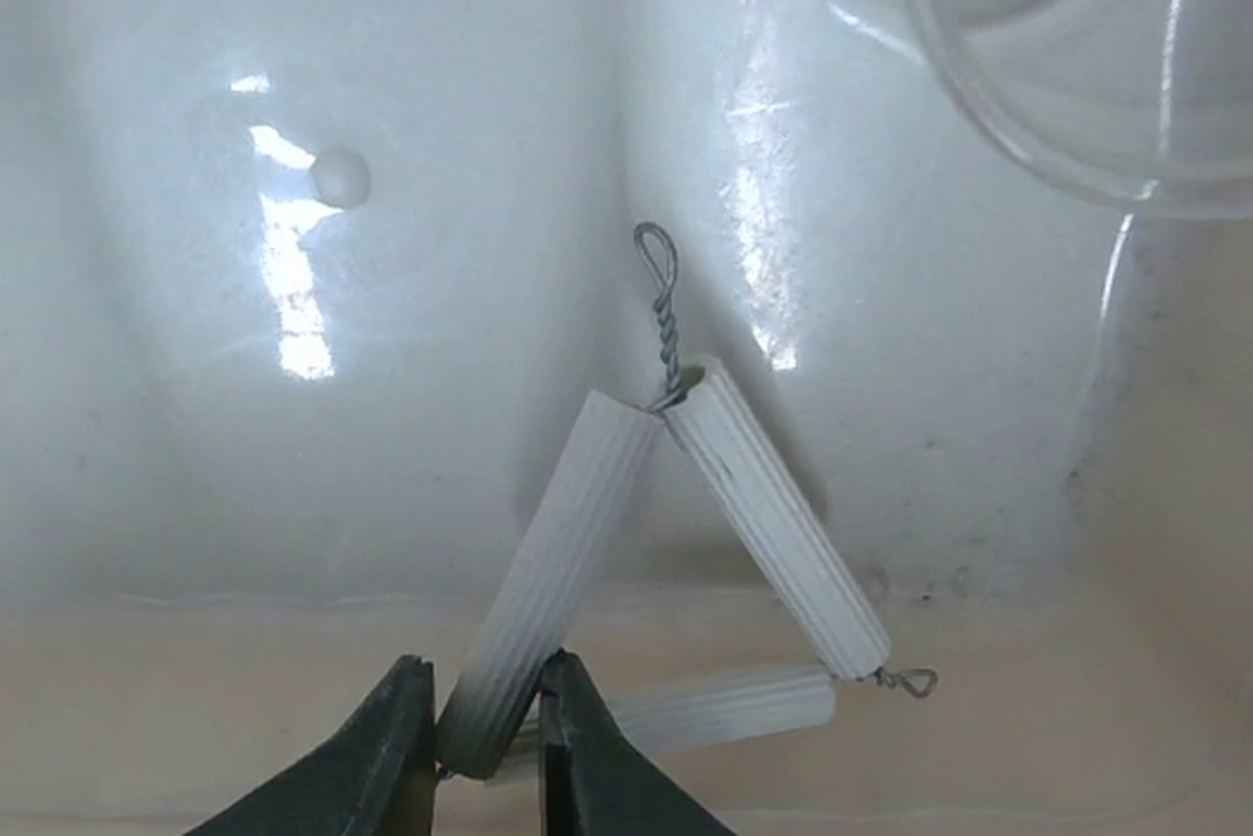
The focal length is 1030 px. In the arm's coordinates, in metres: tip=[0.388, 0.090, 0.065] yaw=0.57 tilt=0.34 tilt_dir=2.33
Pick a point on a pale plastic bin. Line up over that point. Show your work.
Pale plastic bin: at (46, 439)
Going straight down, the gripper lands at: (490, 676)
Offset right in the image ≈ -0.081 m
Offset up in the image ≈ 0.018 m
Image right, in the arm's axes = (cos(yaw), sin(yaw)) = (cos(0.57), sin(0.57)) = (0.842, 0.540)
Image up, in the arm's axes = (-sin(yaw), cos(yaw)) = (-0.540, 0.842)
Move = offset right * image right + offset up * image up = -0.081 * (0.842, 0.540) + 0.018 * (-0.540, 0.842) = (-0.078, -0.029) m
Goal = tip + move = (0.388, 0.090) + (-0.078, -0.029) = (0.310, 0.061) m
Length of the move = sqrt((-0.078)^2 + (-0.029)^2) = 0.083 m
Lined up before the move (within 0.02 m)? 0.083 >= 0.02, so no
